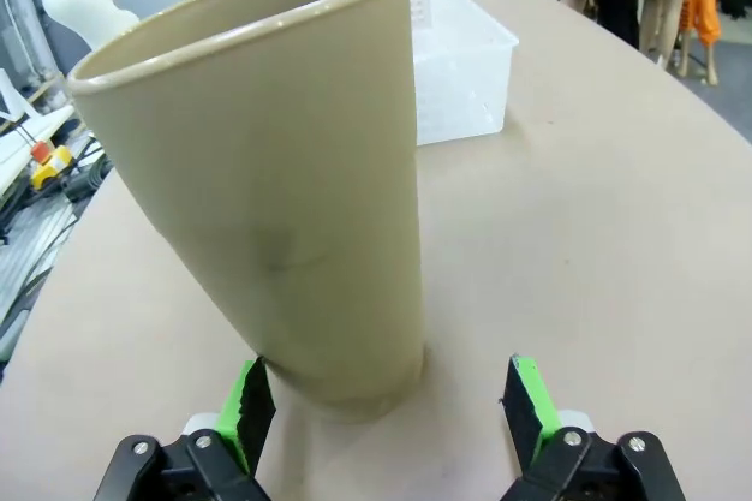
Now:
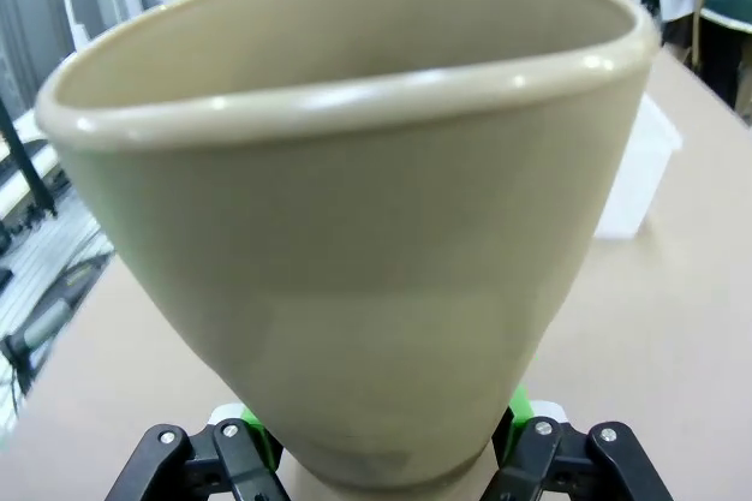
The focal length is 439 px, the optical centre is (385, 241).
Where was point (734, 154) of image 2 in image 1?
[603, 59]
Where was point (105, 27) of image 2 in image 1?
[18, 72]
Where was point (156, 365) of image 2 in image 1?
[113, 308]
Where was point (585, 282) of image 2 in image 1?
[460, 170]
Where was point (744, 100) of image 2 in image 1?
[648, 34]
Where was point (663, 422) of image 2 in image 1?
[545, 258]
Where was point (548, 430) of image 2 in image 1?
on the gripper
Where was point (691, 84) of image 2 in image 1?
[564, 13]
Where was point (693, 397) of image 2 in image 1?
[571, 236]
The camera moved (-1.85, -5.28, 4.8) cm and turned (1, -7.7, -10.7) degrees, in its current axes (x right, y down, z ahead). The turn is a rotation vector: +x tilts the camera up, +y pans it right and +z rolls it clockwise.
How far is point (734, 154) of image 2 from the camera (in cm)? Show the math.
Match in image 1: (603, 59)
Lens distortion: too large to triangulate
Depth: about 31.6 cm
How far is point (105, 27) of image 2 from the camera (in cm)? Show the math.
Match in image 1: (18, 72)
Lens distortion: too large to triangulate
Depth: about 262.2 cm
